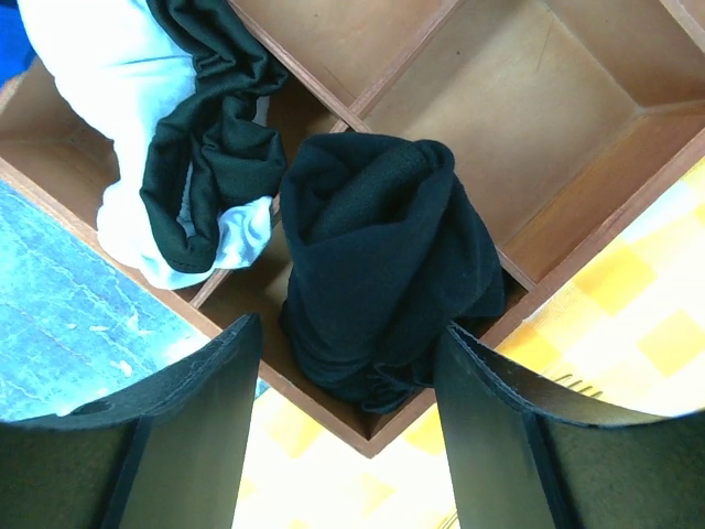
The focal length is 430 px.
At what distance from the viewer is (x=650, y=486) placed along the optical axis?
4.6cm

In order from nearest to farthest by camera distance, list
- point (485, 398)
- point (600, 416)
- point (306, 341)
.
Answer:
point (600, 416), point (485, 398), point (306, 341)

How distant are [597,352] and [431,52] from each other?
0.496ft

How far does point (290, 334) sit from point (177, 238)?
0.059 meters

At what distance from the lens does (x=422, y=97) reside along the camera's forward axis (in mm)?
171

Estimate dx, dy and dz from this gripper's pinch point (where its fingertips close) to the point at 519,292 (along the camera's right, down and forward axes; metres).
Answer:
(0.060, -0.011, 0.000)

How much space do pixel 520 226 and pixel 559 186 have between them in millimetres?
22

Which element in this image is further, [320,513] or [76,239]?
[320,513]

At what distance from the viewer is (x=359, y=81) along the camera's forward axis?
16.9 centimetres

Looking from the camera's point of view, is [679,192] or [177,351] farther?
[177,351]

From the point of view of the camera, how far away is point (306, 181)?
11.6 cm

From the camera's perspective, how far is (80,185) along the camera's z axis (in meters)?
0.157

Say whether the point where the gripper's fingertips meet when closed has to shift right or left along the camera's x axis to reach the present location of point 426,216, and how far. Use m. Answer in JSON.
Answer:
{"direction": "right", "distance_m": 0.021}

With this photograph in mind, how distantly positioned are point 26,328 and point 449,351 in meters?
0.204

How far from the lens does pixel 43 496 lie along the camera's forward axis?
0.048 metres

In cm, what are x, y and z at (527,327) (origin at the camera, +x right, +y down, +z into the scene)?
(7.9, 2.8, 19.1)

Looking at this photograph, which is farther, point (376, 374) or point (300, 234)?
point (376, 374)

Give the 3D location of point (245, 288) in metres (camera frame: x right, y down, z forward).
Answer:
(-0.045, 0.010, 0.185)

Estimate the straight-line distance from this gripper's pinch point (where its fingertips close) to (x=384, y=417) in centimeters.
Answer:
4.3

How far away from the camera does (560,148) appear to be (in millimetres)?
175

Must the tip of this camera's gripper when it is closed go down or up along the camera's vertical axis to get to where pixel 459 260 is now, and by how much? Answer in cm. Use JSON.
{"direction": "up", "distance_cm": 2.2}

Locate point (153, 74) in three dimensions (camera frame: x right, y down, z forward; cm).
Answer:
(-6.1, -5.9, 13.2)

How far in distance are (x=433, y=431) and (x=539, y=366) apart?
58 mm

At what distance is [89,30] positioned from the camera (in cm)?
12.0

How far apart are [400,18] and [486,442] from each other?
15.1 centimetres

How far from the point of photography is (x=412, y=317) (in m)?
0.129

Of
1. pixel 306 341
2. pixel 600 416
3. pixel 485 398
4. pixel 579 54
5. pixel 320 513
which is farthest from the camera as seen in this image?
pixel 320 513
